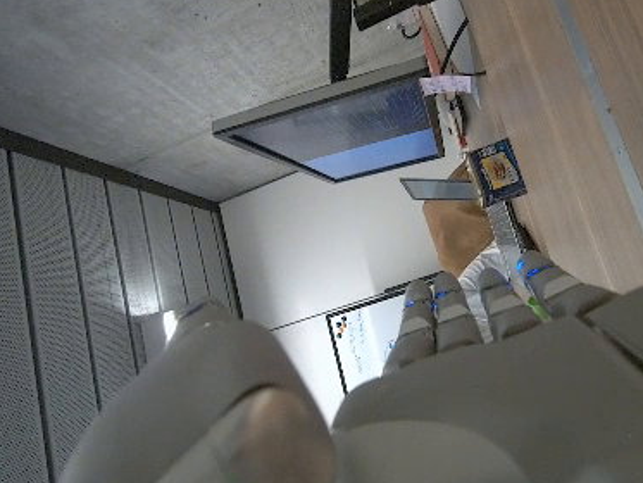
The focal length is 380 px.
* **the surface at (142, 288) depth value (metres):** 1.9
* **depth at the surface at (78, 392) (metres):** 1.5
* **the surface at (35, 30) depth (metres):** 1.2
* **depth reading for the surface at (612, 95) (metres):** 0.2
